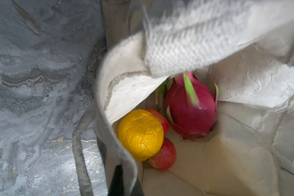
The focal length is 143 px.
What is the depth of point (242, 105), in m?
0.235
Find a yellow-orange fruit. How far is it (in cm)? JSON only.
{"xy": [140, 138], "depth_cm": 19.3}
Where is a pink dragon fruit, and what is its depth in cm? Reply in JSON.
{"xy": [190, 111], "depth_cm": 22.4}
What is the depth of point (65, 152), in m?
0.249
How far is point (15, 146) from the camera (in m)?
0.219
